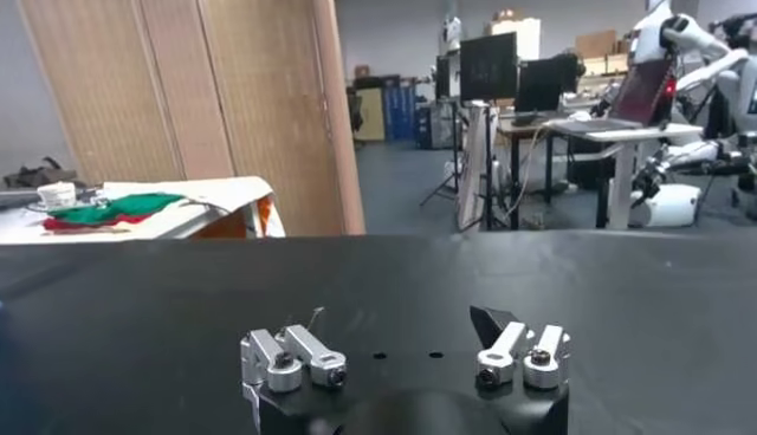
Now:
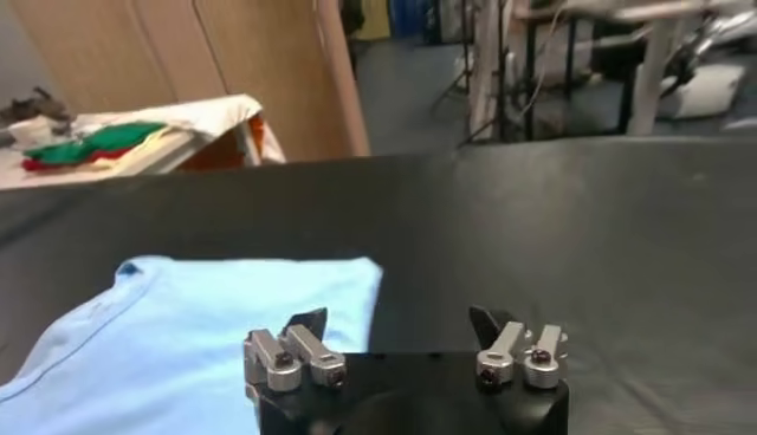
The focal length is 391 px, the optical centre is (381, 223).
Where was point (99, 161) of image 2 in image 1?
[120, 224]
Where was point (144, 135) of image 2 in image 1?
[164, 204]
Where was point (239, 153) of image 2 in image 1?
[247, 228]
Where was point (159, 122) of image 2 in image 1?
[178, 194]
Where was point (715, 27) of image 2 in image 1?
[671, 151]
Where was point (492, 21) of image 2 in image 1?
[480, 132]
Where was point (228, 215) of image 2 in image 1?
[250, 277]
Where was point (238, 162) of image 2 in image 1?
[244, 236]
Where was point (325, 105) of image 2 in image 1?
[326, 193]
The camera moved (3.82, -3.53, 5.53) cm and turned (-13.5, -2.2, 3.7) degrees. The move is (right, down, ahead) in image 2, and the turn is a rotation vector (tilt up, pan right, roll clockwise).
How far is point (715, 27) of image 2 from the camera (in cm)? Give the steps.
In image 1: (671, 151)
Lens distortion: small
Corrected for the turn = (671, 151) rotated by (13.5, 2.2, -3.7) degrees = (712, 23)
Parallax in y = 23 - 27 = -4 px, too small to triangulate
Depth ≈ 147.4 cm
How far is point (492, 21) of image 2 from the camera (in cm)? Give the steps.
In image 1: (480, 132)
Lens distortion: small
Corrected for the turn = (480, 132) rotated by (13.5, 2.2, -3.7) degrees = (496, 18)
Parallax in x = 496 - 492 = 4 px, too small to triangulate
Depth ≈ 212.4 cm
